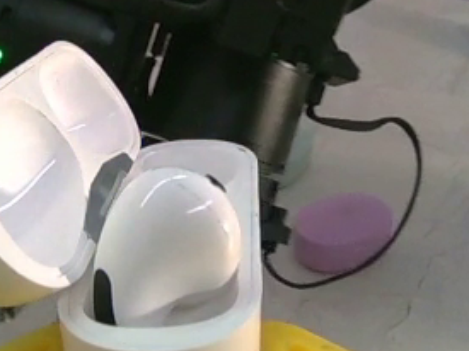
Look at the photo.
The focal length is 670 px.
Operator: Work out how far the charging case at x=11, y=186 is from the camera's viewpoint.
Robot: 7.3 cm
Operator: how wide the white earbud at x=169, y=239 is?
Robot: 1.5 cm
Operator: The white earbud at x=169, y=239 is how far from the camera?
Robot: 7.0 cm
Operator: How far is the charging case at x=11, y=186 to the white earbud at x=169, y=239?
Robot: 1.8 cm
